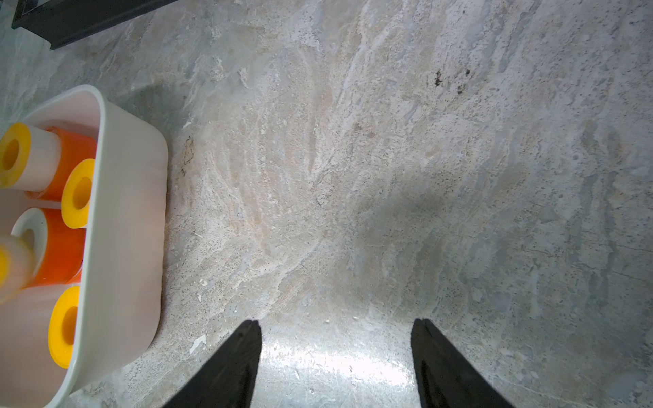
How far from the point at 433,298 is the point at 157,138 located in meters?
0.277

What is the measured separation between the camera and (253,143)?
209 millimetres

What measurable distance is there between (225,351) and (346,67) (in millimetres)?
195

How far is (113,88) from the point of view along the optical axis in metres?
0.291

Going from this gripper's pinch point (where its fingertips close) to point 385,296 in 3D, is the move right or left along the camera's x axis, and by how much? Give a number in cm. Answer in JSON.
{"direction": "right", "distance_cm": 3.6}

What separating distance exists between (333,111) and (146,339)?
0.791 ft

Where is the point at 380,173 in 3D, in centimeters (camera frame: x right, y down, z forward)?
(3.6, -1.9, 16.8)

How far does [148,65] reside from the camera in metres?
0.276

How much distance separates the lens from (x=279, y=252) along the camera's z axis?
7.24 inches

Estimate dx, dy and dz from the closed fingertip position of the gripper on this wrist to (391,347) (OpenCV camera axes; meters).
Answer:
(0.038, 0.037, 0.053)

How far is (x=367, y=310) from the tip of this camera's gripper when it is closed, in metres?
0.068

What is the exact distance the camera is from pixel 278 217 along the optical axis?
0.189m

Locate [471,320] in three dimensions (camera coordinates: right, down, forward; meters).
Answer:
(0.084, 0.066, 0.137)

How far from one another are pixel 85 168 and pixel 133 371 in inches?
7.02

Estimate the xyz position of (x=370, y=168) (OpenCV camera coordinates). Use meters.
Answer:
(0.029, -0.023, 0.171)

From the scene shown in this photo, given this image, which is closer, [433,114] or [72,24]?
[433,114]

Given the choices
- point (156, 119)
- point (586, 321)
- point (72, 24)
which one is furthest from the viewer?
point (72, 24)

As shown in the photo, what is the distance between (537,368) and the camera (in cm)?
12.4

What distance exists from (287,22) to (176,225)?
21.2 cm

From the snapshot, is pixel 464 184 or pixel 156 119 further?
pixel 156 119

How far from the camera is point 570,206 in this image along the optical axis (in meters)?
0.130

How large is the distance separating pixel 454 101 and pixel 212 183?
0.212m

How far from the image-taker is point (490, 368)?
13.1cm

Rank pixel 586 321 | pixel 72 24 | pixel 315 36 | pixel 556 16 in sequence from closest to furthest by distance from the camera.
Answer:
pixel 586 321
pixel 556 16
pixel 315 36
pixel 72 24

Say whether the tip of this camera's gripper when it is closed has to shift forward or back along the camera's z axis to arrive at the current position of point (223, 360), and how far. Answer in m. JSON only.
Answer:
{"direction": "back", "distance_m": 0.022}

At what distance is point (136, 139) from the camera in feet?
0.676

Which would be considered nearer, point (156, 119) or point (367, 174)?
point (367, 174)
